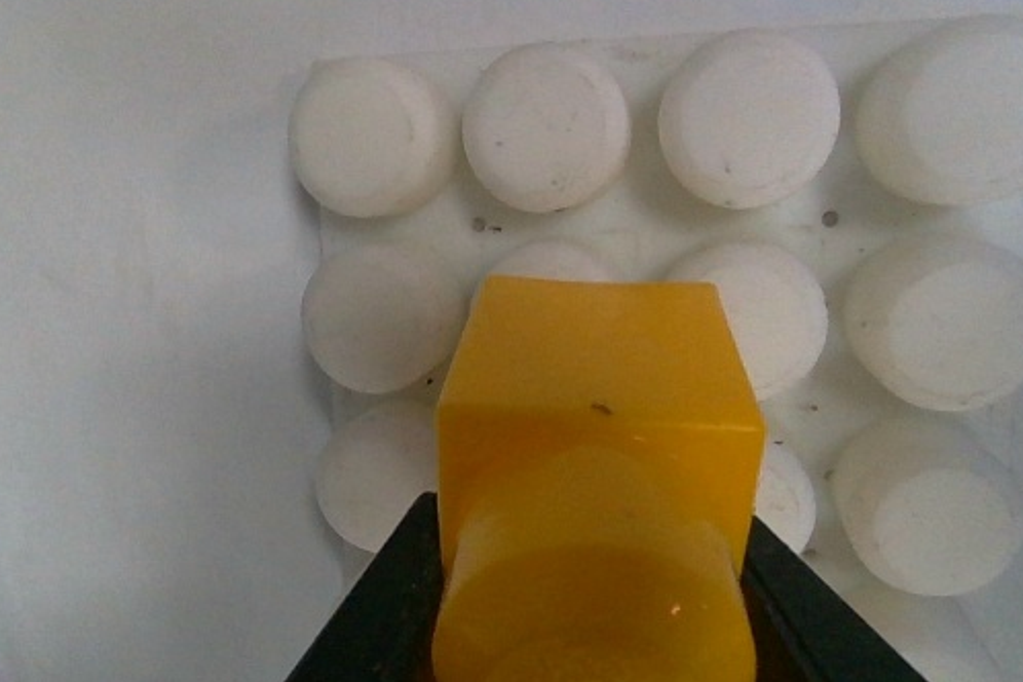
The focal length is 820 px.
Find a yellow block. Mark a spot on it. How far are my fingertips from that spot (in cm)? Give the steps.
Where the fingertips would meet: pixel (575, 524), depth ≈ 10.2 cm
Yellow block: pixel (600, 420), depth ≈ 7.8 cm
Forward = object depth − fingertip depth = 7.8 − 10.2 = -2.4 cm
Right of the fingertips ≈ 0.0 cm
Down from the fingertips ≈ -1.4 cm
Total distance = √(forward² + right² + down²) = √((-2.4)² + 0.0² + (-1.4)²) = 2.8 cm
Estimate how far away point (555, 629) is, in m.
0.07
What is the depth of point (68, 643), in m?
0.20
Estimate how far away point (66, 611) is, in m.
0.20
